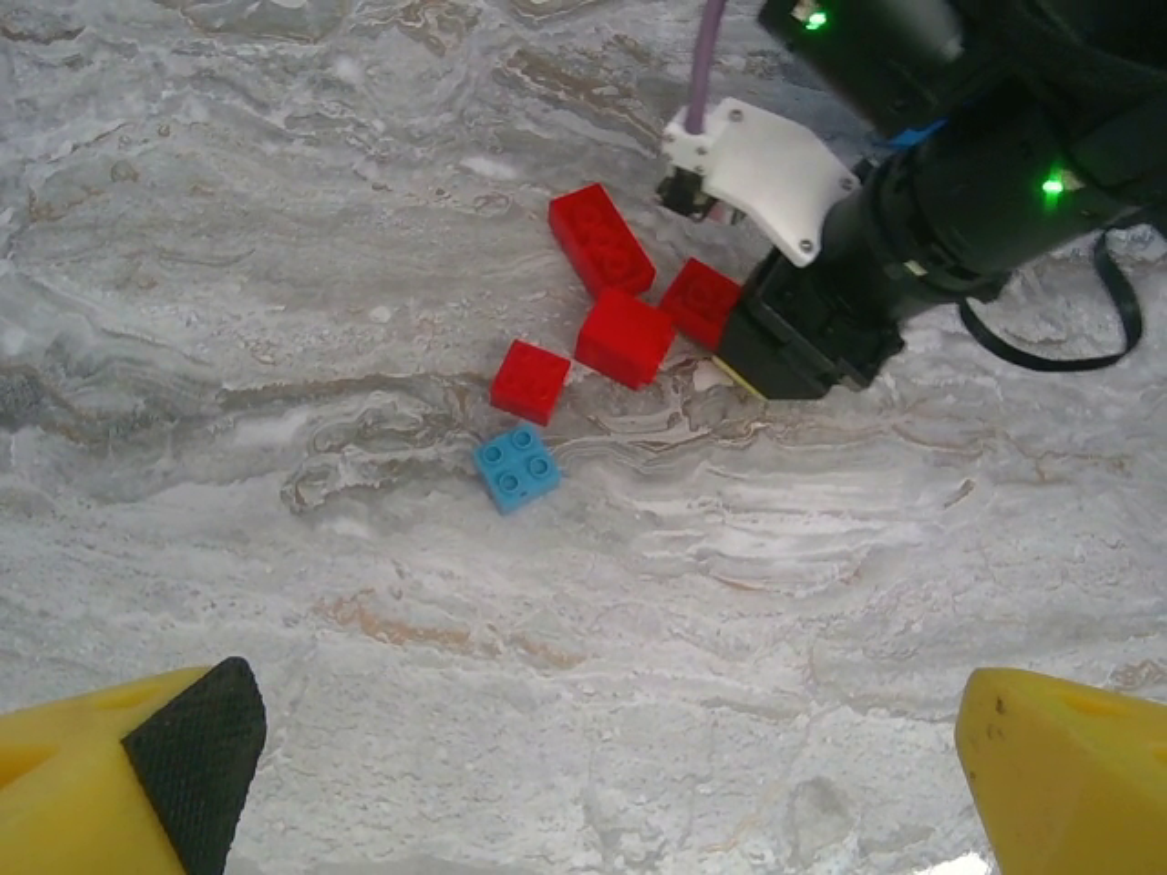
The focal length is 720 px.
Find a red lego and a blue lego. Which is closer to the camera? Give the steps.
Red lego: pixel (606, 254), depth ≈ 38.3 cm
Blue lego: pixel (516, 465), depth ≈ 34.0 cm
Depths: 34.0 < 38.3
Closer to the camera: blue lego
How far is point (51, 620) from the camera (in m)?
0.311
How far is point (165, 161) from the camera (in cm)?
39.7
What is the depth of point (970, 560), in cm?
37.2
